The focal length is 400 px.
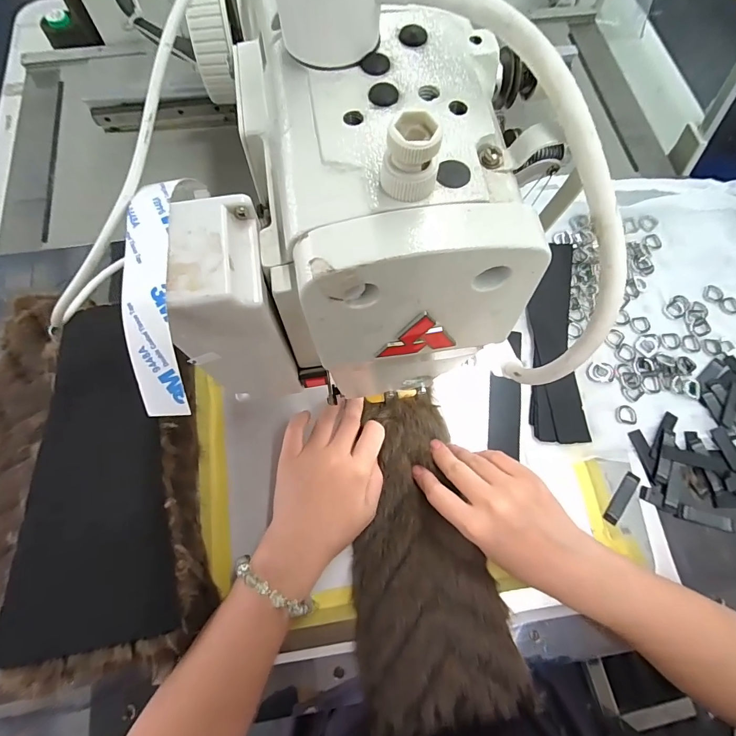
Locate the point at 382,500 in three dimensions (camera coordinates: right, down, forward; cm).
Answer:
(1.2, 11.4, 33.7)

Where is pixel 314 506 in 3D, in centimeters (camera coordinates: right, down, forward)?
(-4.0, 10.4, 29.2)

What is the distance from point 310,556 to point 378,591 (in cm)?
6.9

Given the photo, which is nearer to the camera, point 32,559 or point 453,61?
point 453,61

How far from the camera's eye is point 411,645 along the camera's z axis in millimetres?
303

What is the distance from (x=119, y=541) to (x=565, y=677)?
0.485 metres

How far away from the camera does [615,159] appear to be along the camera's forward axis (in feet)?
1.681

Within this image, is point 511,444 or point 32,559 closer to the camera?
point 32,559

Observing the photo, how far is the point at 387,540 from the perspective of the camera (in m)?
0.325

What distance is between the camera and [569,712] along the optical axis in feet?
1.404

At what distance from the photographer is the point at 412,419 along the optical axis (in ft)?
1.189

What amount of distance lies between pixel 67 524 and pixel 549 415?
0.402 m

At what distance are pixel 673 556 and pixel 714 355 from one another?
0.205 m

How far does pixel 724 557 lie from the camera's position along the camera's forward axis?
351 millimetres

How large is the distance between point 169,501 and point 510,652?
0.934ft

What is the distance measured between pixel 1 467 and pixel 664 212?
0.703m

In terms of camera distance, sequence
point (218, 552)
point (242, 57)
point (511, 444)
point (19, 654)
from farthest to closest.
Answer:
point (511, 444)
point (218, 552)
point (19, 654)
point (242, 57)

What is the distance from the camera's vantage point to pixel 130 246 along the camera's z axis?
0.143 meters

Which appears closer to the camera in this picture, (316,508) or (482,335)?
(482,335)

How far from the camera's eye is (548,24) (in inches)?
23.65

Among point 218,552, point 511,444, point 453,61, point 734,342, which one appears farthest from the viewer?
point 734,342

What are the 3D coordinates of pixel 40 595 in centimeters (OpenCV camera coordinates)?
(-22.2, 15.4, 26.0)

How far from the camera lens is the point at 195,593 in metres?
0.284
